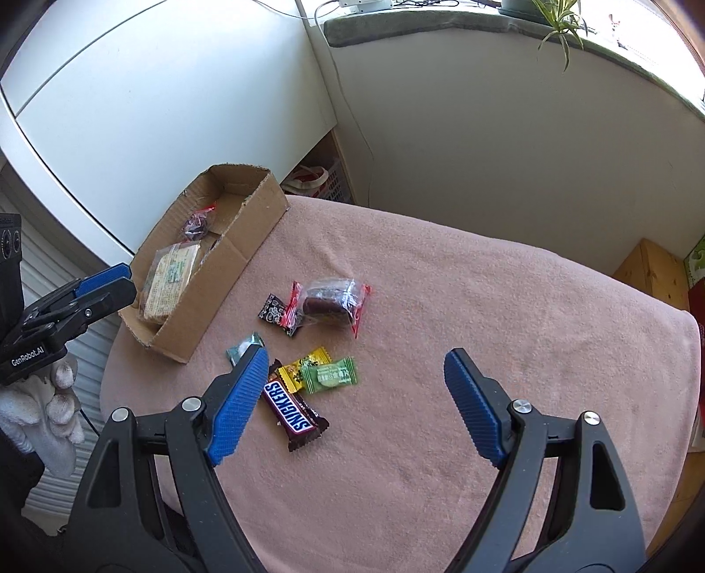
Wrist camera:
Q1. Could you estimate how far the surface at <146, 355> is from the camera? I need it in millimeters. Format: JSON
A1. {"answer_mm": 281}

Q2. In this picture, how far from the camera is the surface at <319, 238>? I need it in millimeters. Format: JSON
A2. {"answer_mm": 304}

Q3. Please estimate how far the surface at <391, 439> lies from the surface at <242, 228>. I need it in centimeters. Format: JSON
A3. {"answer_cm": 26.0}

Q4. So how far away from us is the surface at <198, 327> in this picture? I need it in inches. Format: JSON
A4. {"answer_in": 10.5}

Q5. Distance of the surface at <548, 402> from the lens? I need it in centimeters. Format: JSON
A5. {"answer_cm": 16.4}

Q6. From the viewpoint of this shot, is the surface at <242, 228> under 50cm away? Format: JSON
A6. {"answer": true}

